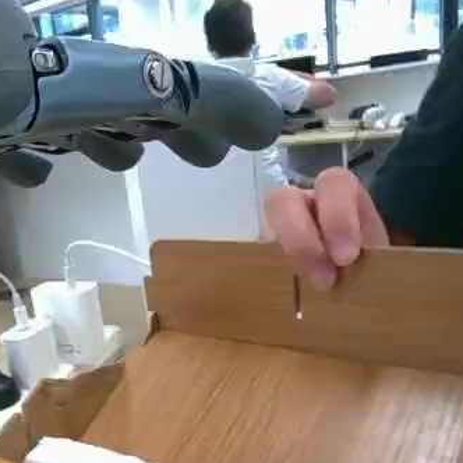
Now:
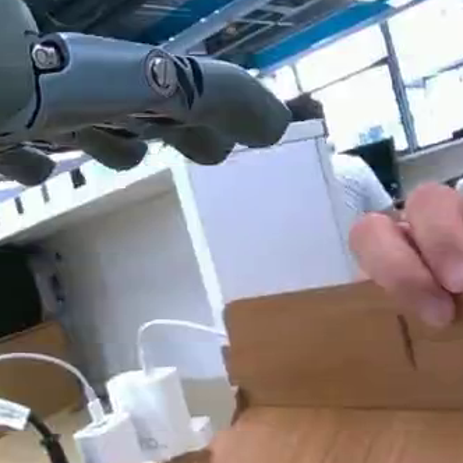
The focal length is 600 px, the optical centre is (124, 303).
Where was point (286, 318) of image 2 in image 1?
[203, 263]
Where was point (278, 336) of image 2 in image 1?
[194, 277]
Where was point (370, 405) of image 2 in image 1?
[259, 342]
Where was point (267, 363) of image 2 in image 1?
[181, 297]
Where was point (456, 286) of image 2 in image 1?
[341, 261]
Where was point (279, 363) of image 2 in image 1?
[192, 299]
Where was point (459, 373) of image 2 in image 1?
[330, 327]
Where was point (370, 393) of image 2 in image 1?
[261, 333]
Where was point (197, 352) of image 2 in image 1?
[109, 258]
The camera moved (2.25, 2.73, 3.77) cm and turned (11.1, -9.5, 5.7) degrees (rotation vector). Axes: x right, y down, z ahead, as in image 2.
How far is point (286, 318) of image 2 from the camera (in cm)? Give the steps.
Same point in image 1: (203, 263)
Lens distortion: small
Corrected for the turn = (203, 263) rotated by (-11.1, 9.5, -5.7) degrees = (310, 367)
Parallax in y = 367 − 318 = 49 px
Pixels from centre = 367 − 303 = 64 px
Depth = (focal length × move down − pixels from centre × move ahead) ÷ parallax = (600 × 2.73 − 64 × 3.77) ÷ 49 = (1638 − 241.28) ÷ 49 = 1396.72 ÷ 49 = 28.5 cm
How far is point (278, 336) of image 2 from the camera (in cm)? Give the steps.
Same point in image 1: (194, 277)
Lens distortion: small
Corrected for the turn = (194, 277) rotated by (-11.1, 9.5, -5.7) degrees = (302, 383)
Parallax in y = 383 − 336 = 47 px
Pixels from centre = 383 − 303 = 80 px
Depth = (focal length × move down − pixels from centre × move ahead) ÷ parallax = (600 × 2.73 − 80 × 3.77) ÷ 47 = (1638 − 301.6) ÷ 47 = 1336.4 ÷ 47 = 28.4 cm
